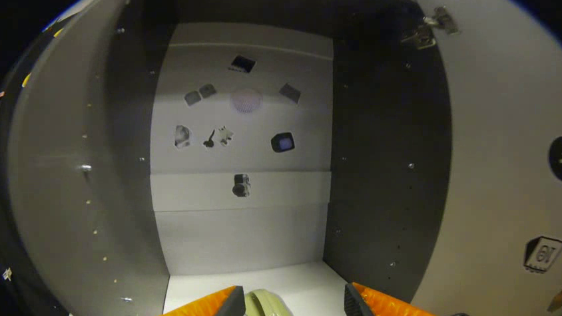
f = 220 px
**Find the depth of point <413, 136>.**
0.240 meters

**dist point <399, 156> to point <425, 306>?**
0.238 meters

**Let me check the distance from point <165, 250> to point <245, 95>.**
0.375 meters

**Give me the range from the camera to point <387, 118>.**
0.288 meters

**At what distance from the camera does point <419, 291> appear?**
0.180 meters

